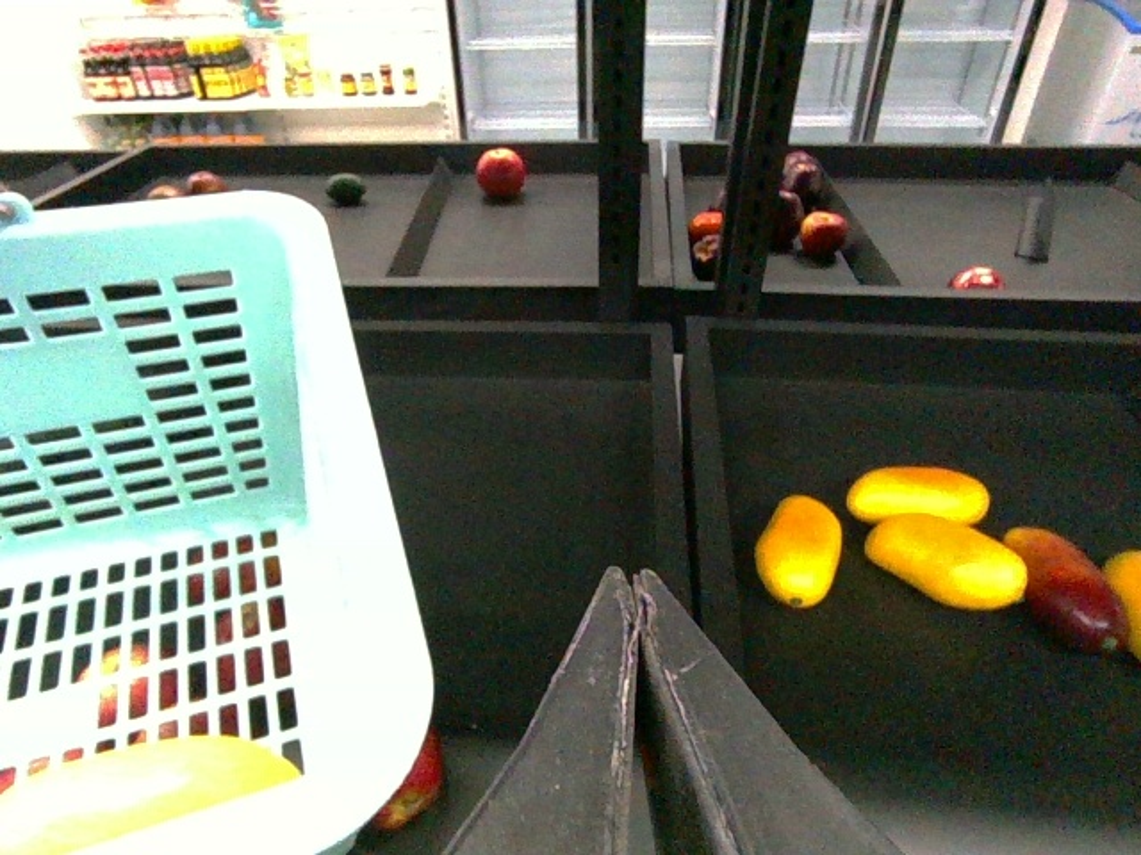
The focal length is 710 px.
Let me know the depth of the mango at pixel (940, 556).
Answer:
57.3 centimeters.
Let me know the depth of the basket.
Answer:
40.4 centimeters.
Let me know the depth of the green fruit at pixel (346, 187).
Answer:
137.4 centimeters.
